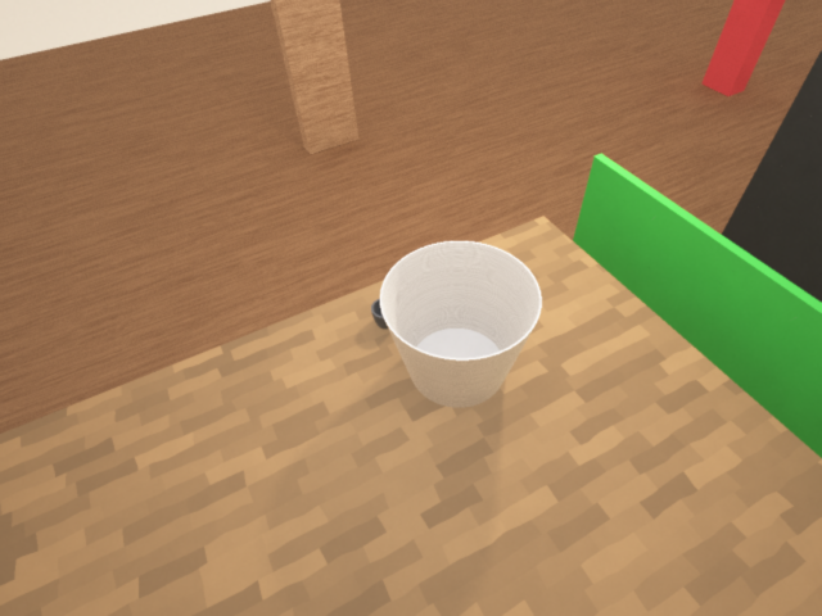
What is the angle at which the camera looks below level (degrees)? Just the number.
49
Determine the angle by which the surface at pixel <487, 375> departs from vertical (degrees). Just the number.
11
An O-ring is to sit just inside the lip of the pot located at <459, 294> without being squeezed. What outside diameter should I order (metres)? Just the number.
0.234
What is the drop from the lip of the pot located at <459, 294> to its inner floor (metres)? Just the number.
0.183
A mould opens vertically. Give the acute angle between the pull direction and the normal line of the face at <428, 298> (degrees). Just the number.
79
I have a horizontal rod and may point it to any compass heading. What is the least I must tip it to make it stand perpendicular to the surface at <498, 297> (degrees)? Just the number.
11
